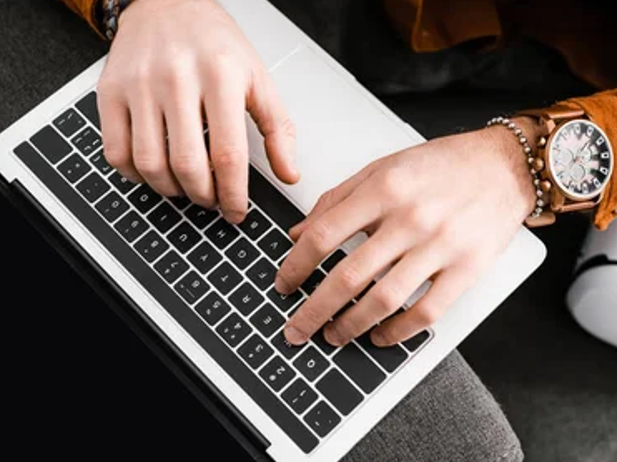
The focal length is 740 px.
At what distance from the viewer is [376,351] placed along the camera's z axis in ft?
2.01

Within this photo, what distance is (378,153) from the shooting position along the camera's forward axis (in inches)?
27.0

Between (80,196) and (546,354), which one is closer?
(80,196)

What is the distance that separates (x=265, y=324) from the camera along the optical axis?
621 millimetres

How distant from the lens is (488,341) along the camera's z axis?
881mm

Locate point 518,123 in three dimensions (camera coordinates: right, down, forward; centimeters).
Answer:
(20, -10, 71)

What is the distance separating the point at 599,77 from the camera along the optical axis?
0.89 meters

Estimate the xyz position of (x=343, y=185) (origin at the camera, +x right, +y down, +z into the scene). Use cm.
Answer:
(3, -4, 63)

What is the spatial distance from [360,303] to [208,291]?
135 millimetres

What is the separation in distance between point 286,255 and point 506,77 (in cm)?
46

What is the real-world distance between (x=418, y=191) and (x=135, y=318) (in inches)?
10.5

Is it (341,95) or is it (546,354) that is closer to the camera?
(341,95)

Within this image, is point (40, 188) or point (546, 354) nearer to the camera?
point (40, 188)

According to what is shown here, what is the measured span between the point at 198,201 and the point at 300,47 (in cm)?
20

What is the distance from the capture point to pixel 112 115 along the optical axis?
2.12 feet

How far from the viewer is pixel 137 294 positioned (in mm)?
642

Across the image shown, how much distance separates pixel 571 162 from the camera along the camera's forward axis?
2.18ft

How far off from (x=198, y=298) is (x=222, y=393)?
0.28ft

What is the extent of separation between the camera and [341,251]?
2.09 ft

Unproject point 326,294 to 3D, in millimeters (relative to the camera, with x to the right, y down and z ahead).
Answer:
(15, 51, 583)

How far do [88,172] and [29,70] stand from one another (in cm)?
17
